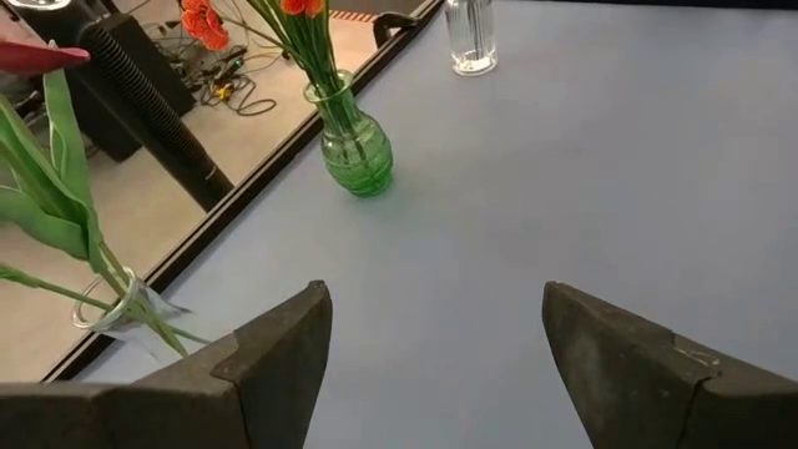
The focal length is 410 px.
**How far left/right must the TCP travel to sit in line with the green vase?**
2.3 in to the left

**How far ahead of your fingertips is the green vase, counting only the way the gripper faces?**
about 12.8 in

